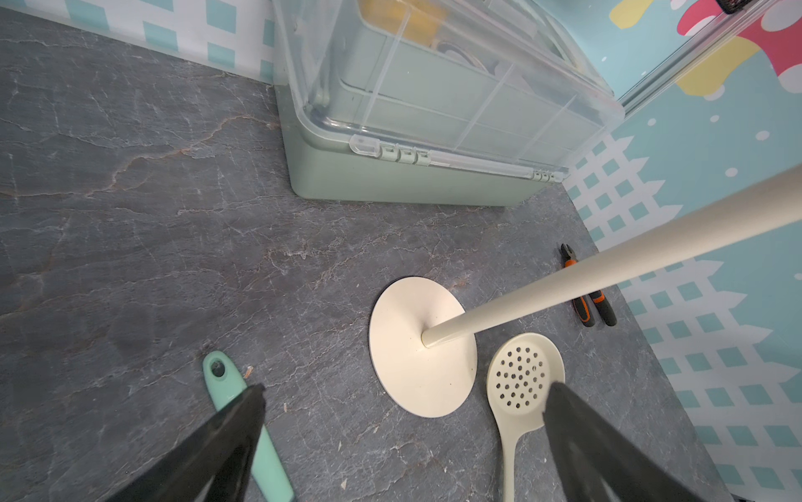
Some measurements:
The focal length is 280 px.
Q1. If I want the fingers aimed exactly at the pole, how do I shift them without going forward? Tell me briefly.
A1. Shift it 12.3 centimeters to the right and 2.9 centimeters up.

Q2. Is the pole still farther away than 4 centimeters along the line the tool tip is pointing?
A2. yes

